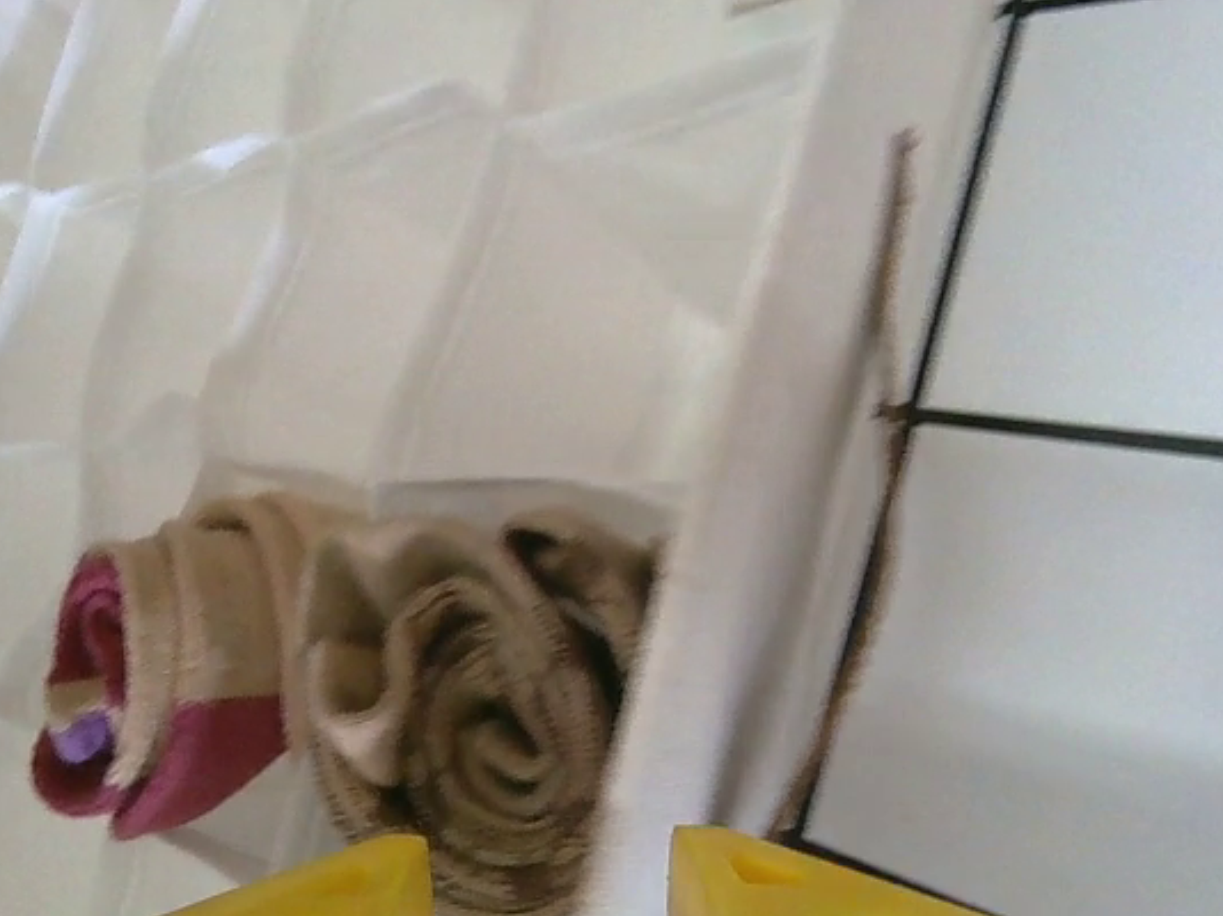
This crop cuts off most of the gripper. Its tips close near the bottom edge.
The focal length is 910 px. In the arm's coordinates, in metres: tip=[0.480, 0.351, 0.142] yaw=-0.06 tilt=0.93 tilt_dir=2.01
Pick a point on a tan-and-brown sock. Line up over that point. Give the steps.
Tan-and-brown sock: pixel (482, 720)
Where the gripper would land: (864, 856)
Offset right in the image ~ -0.035 m
Offset up in the image ~ 0.023 m
Image right, in the arm's axes = (cos(yaw), sin(yaw)) = (cos(-0.06), sin(-0.06)) = (0.998, -0.060)
Image up, in the arm's axes = (-sin(yaw), cos(yaw)) = (0.060, 0.998)
Move = offset right * image right + offset up * image up = -0.035 * (0.998, -0.060) + 0.023 * (0.060, 0.998) = (-0.034, 0.025) m
Target = tip + move = (0.480, 0.351) + (-0.034, 0.025) = (0.446, 0.376) m
Length of the move = sqrt((-0.034)**2 + 0.025**2) = 0.042 m
Lined up already (within 0.02 m)? 0.042 >= 0.02, so no
